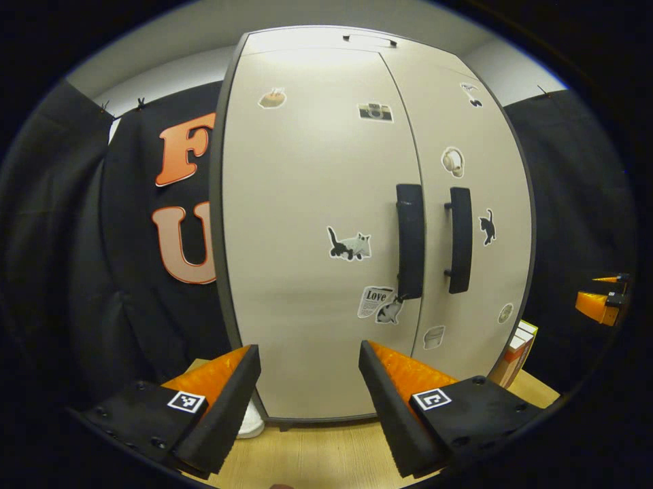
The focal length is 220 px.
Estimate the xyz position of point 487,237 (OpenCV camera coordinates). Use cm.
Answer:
(25.5, -1.3, 27.5)

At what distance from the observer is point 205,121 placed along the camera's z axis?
0.639m

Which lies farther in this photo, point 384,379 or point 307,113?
point 307,113

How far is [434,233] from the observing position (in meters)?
0.262

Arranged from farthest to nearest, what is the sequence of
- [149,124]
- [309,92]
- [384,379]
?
[149,124], [309,92], [384,379]

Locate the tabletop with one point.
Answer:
[315, 455]

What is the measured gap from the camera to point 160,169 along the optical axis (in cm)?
61.2

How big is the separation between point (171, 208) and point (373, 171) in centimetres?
72.3

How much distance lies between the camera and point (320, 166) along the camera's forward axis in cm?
24.3

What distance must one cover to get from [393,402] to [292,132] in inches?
11.82

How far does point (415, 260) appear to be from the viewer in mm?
251

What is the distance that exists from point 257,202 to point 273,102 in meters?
0.164

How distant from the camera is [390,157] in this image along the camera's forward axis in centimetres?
25.0

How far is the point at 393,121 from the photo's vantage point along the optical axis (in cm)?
24.6

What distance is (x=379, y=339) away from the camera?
0.271 m

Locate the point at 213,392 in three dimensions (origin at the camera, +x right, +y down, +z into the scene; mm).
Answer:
(-52, 82, 71)

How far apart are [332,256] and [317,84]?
27.9 cm

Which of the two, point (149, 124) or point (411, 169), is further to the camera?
point (149, 124)
